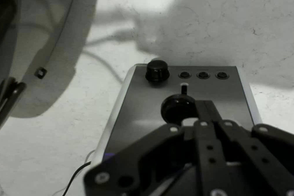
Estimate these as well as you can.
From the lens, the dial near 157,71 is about 0.244 meters away.
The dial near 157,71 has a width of 0.026 meters.
